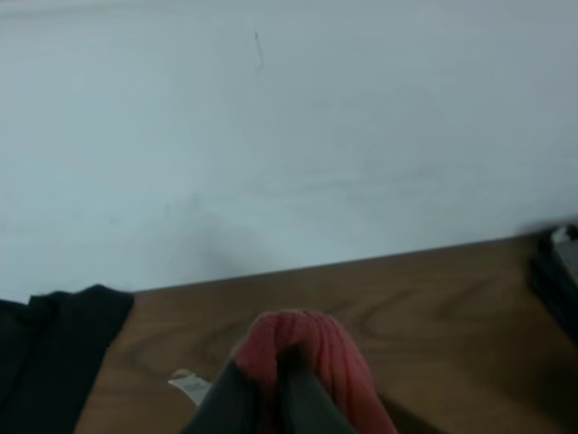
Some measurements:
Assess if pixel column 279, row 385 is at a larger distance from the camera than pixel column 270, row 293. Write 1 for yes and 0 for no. 0
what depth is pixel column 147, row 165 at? Approximately 40.8 centimetres.
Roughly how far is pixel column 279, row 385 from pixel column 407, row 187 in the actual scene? Approximately 45.8 centimetres.
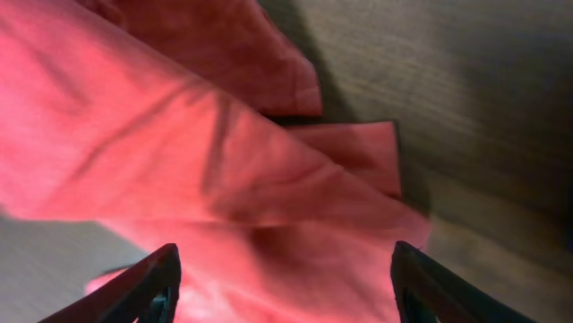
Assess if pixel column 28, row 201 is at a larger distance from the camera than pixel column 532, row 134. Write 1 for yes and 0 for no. 1
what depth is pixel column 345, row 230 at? Approximately 18.4 centimetres.
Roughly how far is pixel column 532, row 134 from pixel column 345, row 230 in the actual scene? Approximately 13.4 centimetres.
